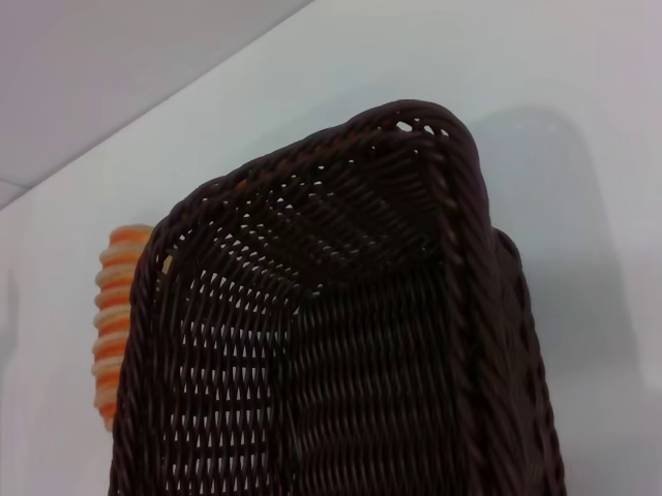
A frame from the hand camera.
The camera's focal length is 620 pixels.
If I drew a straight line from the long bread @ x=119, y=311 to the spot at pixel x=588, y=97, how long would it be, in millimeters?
About 311 mm apart.

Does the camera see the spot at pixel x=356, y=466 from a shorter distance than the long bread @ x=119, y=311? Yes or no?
yes

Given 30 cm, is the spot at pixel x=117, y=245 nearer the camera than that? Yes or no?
no

